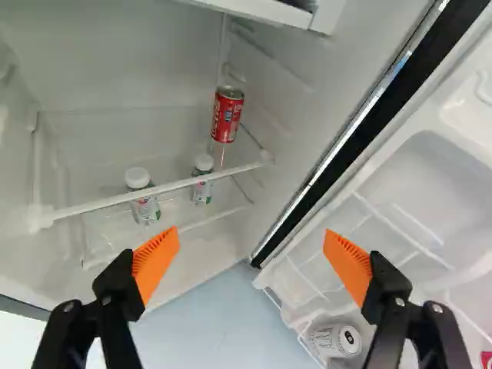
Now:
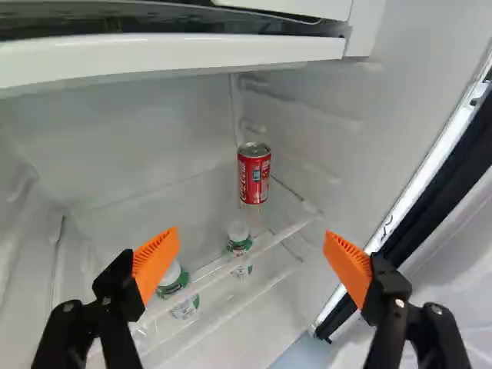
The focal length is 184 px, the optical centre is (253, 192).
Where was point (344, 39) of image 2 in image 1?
[311, 14]
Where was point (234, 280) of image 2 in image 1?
[192, 204]
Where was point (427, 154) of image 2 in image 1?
[345, 121]
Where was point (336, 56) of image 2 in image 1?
[303, 26]
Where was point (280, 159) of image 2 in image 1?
[251, 108]
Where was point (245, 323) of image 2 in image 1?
[196, 246]
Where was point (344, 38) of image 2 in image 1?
[311, 13]
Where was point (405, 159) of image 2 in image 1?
[333, 123]
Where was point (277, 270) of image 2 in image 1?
[231, 206]
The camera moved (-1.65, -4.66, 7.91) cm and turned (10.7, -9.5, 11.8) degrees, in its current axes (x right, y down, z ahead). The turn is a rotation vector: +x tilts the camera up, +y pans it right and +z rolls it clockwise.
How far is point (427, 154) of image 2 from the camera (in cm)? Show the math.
Same point in image 1: (345, 121)
Lens distortion: small
With the camera's turn undone = (345, 121) rotated by (-10.7, 9.5, -11.8) degrees = (365, 133)
Parallax in x = 365 - 427 = -62 px
Pixels from centre = 365 - 253 = 112 px
Depth = (focal length · move right - pixels from centre · move ahead) / parallax = (184 · (-1.65) - 112 · 7.91) / (-62) = (-303.6 - 885.92) / (-62) = -1189.52 / (-62) = 19.2 cm
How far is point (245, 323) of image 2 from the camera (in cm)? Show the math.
Same point in image 1: (196, 246)
Lens distortion: small
With the camera's turn undone = (196, 246) rotated by (-10.7, 9.5, -11.8) degrees = (241, 291)
Parallax in y = 291 - 323 = -32 px
Pixels from centre = 291 - 192 = 99 px
Depth = (focal length · move down - pixels from centre · move ahead) / parallax = (184 · (-4.66) - 99 · 7.91) / (-32) = (-857.44 - 783.09) / (-32) = -1640.53 / (-32) = 51.3 cm
